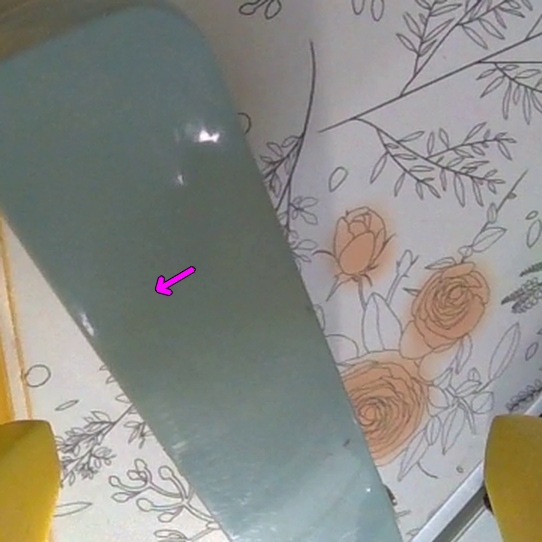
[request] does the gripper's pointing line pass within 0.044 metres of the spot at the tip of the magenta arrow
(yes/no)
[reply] yes
